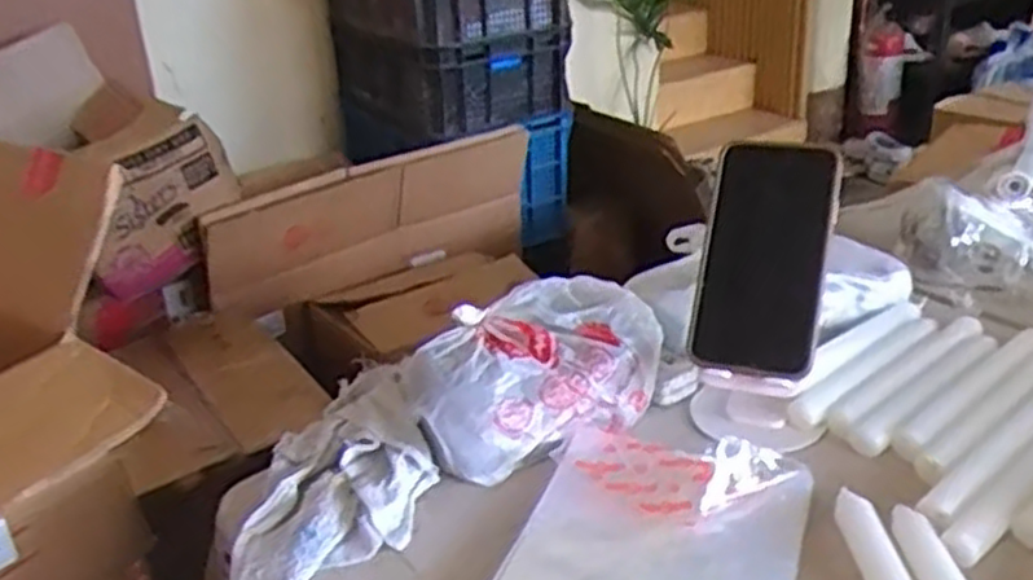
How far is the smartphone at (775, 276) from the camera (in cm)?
60.8
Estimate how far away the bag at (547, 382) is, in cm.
64.0
